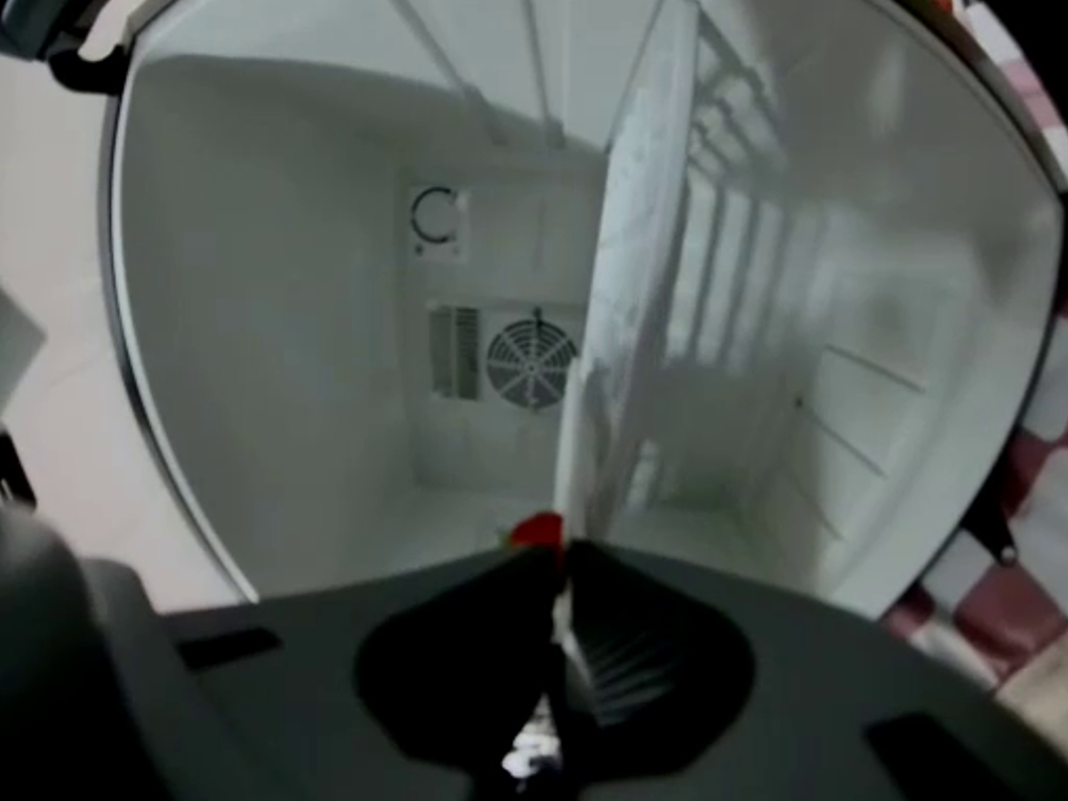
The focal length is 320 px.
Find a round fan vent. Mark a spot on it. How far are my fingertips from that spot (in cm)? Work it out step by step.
Where the fingertips would meet: pixel (539, 543), depth ≈ 10.7 cm
Round fan vent: pixel (532, 352), depth ≈ 26.8 cm
Ahead = object depth − fingertip depth = 26.8 − 10.7 = 16.1 cm
Right of the fingertips ≈ -1.5 cm
Down from the fingertips ≈ -8.9 cm
Distance = √(ahead² + right² + down²) = √(16.1² + (-1.5)² + (-8.9)²) = 18.5 cm
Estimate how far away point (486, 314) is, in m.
0.264
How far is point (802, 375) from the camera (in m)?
0.255
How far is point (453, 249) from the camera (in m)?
0.242
